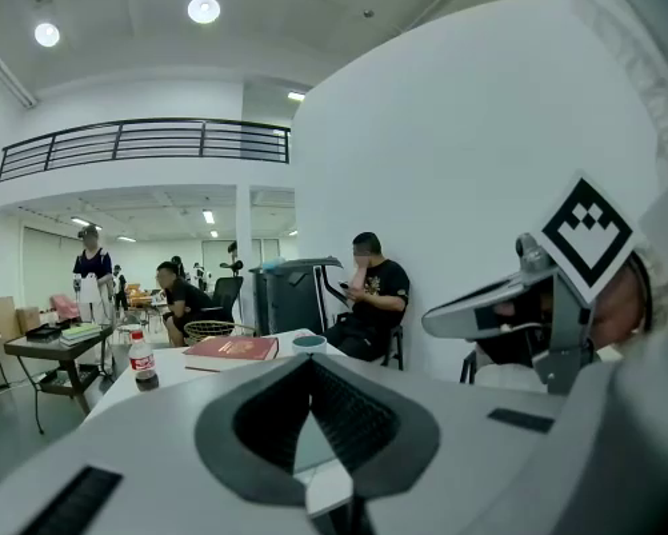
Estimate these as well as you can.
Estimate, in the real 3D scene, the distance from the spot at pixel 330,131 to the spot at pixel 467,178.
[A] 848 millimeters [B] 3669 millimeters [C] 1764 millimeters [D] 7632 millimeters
C
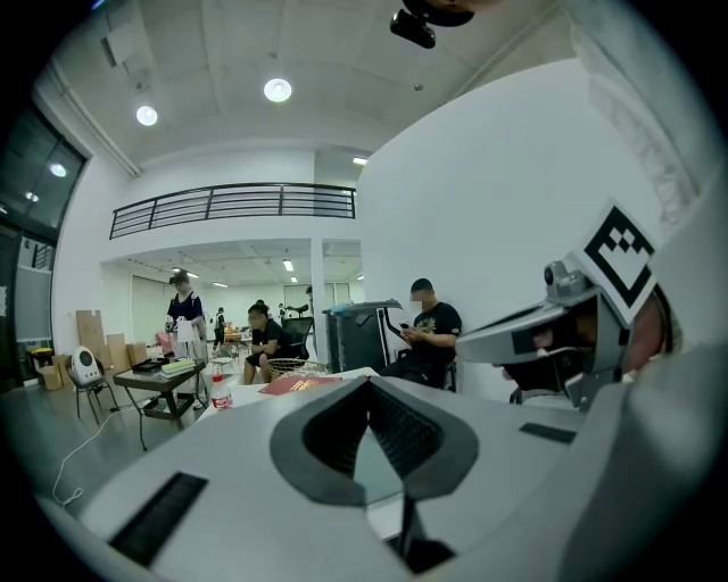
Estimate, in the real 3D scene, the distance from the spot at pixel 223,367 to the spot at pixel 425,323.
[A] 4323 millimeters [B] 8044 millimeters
A
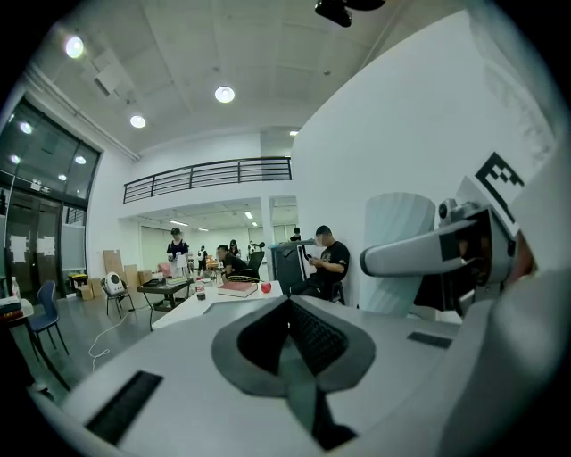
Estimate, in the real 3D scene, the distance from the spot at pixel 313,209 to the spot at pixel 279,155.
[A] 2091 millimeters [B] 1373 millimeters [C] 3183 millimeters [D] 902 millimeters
C
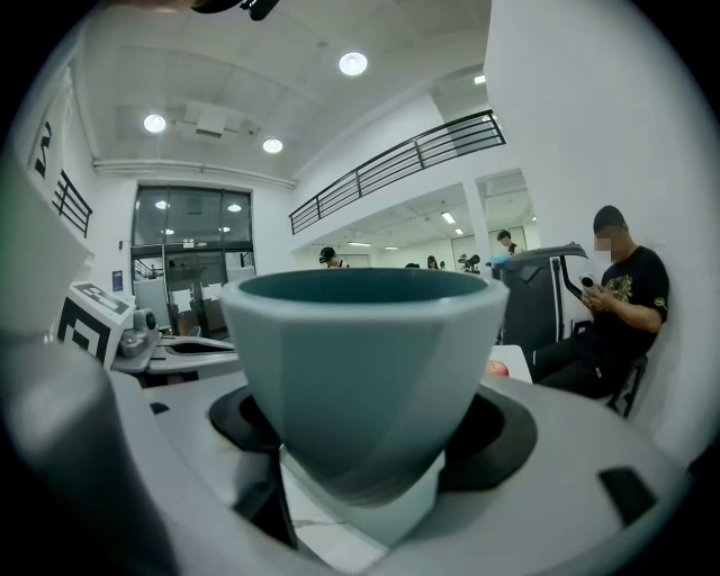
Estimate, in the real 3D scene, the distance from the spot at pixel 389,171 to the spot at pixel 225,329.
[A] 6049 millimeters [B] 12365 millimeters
A
